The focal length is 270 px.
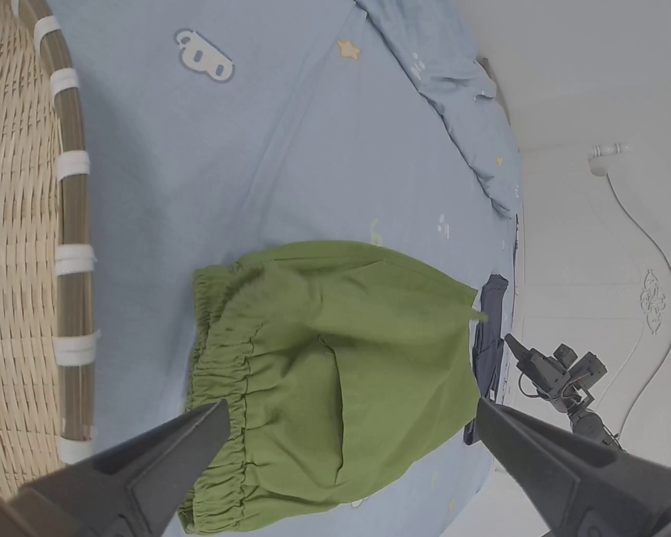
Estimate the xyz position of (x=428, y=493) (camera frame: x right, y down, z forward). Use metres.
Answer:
(0.167, 0.417, 0.388)

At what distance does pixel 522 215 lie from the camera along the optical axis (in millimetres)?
1028

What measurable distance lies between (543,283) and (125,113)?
1.221 meters

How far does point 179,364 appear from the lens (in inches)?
5.67

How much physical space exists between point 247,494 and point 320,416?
7.0 centimetres

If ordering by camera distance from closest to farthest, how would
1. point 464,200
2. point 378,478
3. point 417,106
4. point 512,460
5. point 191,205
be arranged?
point 512,460 → point 191,205 → point 378,478 → point 417,106 → point 464,200

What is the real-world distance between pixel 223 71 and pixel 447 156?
0.436 metres

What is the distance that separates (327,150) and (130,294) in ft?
0.660

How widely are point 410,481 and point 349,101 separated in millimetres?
530

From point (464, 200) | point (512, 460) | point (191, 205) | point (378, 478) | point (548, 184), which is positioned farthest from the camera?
point (548, 184)

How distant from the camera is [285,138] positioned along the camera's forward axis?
0.688 ft

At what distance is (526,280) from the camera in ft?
3.084

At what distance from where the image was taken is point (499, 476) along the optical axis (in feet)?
2.391

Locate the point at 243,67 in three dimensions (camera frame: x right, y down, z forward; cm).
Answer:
(-7.5, -15.9, 18.0)

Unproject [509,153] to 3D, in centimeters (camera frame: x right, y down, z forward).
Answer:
(51.0, -34.6, 66.8)

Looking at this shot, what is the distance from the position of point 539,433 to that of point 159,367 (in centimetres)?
17.9

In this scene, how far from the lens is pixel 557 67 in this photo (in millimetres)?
955

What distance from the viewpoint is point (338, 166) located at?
0.253 m

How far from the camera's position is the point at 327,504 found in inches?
6.74

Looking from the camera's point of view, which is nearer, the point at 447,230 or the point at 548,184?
the point at 447,230

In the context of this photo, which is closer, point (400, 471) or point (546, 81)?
point (400, 471)

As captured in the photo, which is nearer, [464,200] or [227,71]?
[227,71]

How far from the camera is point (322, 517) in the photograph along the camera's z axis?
214mm
